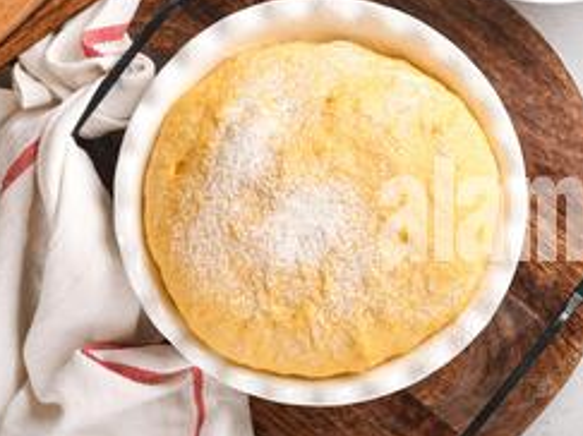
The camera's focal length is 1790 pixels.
Question: How wide is the raw dough in dish near (320, 209) from the gripper's point of view in m?
Answer: 0.23

Question: What is the direct line distance between the white ceramic baking dish near (322, 29) and the round wooden cutting board near (545, 152) in m?
Answer: 0.18

